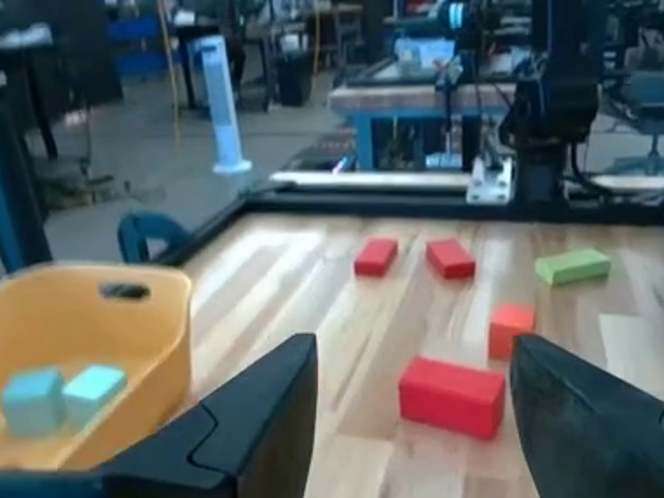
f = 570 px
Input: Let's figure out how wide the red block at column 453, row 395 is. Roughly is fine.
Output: Something like 4 centimetres.
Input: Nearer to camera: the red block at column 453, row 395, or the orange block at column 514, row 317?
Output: The closer one is the red block.
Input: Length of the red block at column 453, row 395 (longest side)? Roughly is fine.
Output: It comes to about 6 centimetres.
